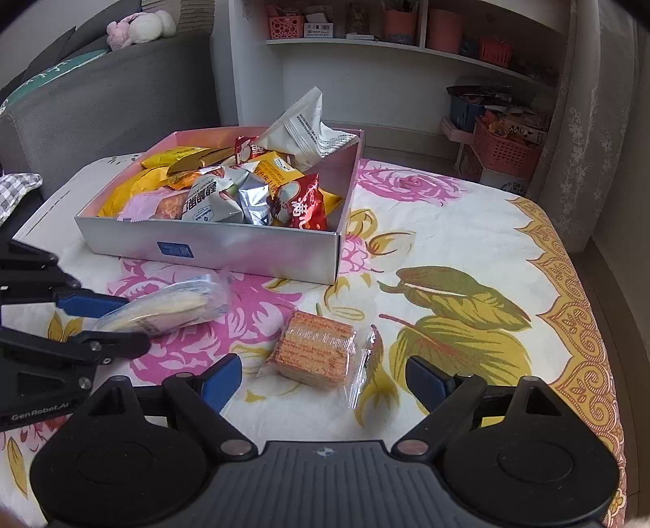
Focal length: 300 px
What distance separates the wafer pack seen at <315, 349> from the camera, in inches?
Approx. 6.2 in.

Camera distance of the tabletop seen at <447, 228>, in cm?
Approx. 26.4 cm.

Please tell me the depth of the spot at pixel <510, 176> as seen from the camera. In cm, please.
Approx. 72.4 cm.

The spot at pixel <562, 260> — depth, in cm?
Approx. 24.3 cm.

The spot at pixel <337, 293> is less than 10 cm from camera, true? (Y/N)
N.

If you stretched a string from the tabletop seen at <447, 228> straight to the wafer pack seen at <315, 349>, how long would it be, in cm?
Approx. 18.2 cm.

